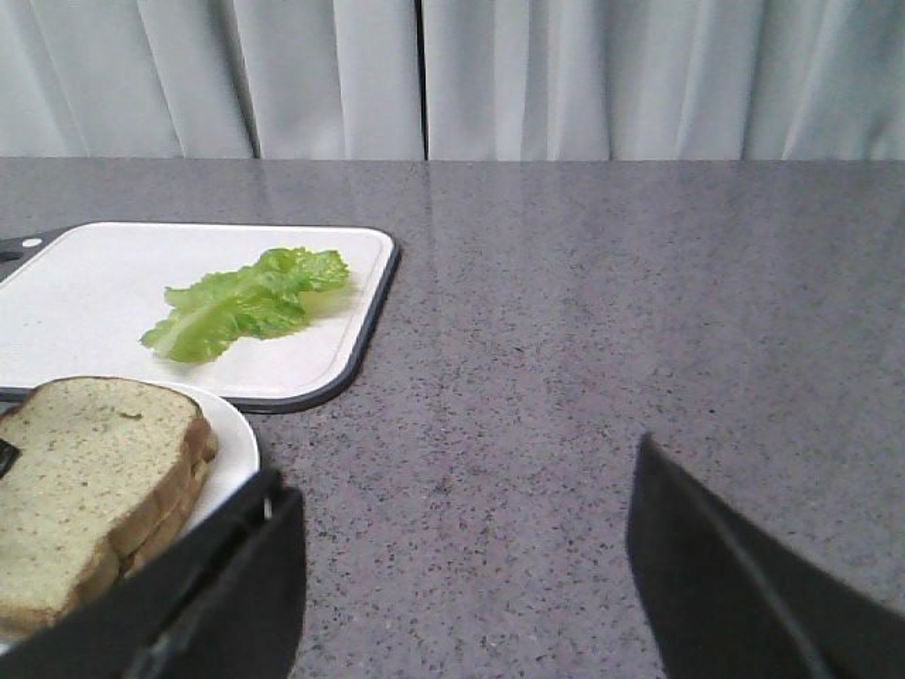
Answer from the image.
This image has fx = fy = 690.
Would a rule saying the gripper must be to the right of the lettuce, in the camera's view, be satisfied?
Yes.
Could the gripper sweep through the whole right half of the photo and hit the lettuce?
No.
